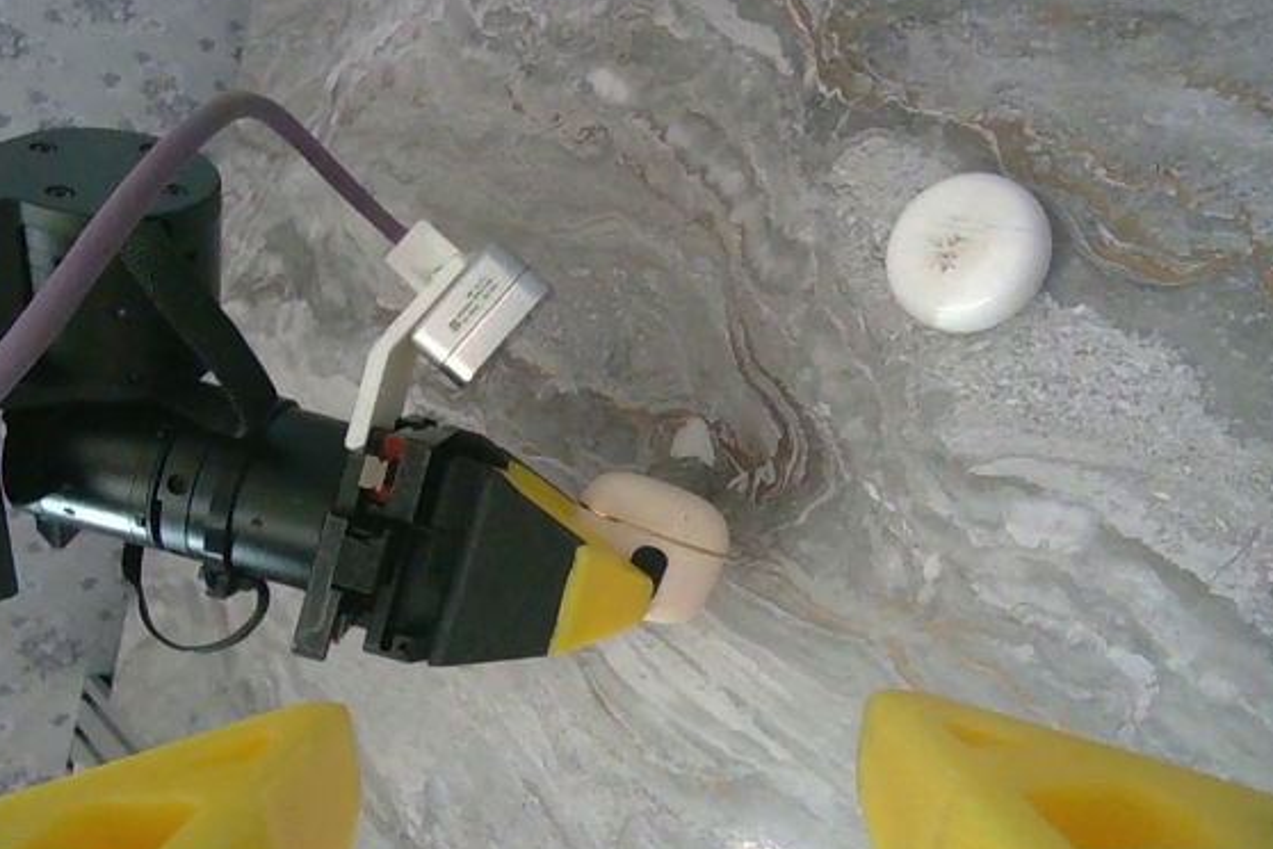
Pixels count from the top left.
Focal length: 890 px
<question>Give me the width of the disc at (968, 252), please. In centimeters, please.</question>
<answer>4.9 cm.</answer>
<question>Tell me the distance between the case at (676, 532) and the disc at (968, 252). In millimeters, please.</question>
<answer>124 mm.</answer>
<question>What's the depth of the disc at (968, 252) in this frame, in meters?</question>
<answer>0.268 m.</answer>
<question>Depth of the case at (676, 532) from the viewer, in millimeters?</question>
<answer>286 mm.</answer>
